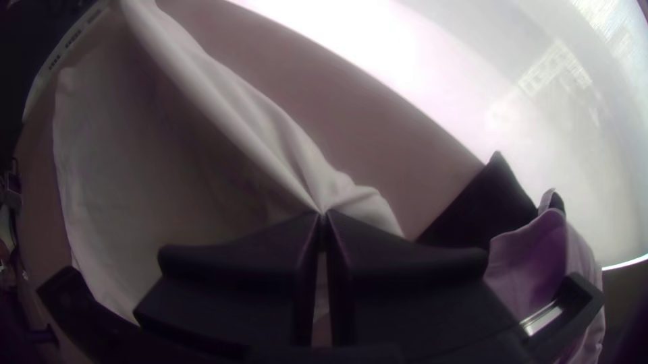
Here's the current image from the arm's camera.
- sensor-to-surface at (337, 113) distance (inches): 9
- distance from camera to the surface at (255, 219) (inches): 7
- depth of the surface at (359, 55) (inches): 10
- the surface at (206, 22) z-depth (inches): 11
